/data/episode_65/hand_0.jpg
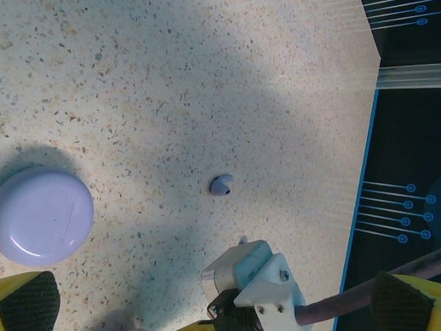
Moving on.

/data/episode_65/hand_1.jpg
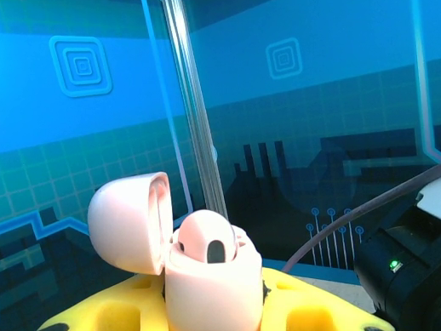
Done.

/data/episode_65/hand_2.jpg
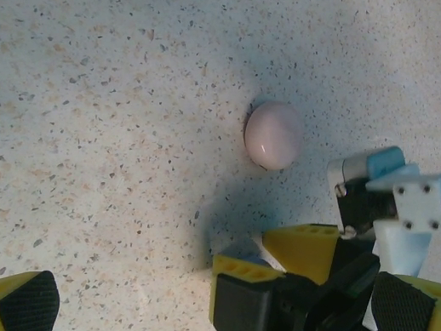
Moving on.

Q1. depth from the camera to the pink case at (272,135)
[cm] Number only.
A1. 22.7

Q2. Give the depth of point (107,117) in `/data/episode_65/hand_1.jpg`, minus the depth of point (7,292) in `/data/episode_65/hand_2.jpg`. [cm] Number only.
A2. 60.6

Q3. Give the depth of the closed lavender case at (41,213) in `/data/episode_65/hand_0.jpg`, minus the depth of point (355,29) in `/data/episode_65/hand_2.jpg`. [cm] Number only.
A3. -16.2

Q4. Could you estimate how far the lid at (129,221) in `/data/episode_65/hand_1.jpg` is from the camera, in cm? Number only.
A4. 6.2

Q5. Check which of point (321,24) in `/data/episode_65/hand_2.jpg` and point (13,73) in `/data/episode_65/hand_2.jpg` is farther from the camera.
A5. point (321,24) in `/data/episode_65/hand_2.jpg`

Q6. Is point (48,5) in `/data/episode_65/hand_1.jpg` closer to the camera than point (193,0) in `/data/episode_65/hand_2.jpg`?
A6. No.

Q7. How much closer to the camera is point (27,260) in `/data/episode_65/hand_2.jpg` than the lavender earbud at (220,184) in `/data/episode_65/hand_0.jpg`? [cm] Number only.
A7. 12.9

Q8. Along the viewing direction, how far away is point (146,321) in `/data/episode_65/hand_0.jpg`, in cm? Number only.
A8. 24.2

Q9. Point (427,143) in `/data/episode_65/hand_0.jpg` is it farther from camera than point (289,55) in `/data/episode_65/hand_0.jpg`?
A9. Yes.

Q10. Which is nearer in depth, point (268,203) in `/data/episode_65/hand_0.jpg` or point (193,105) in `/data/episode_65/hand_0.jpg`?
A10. point (193,105) in `/data/episode_65/hand_0.jpg`

